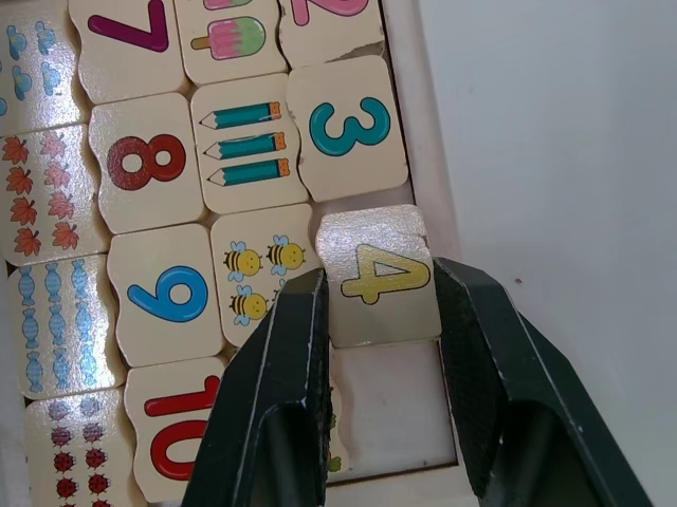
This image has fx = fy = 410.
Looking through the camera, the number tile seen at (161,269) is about 10.8cm away.
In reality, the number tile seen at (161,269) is 2.6cm wide.
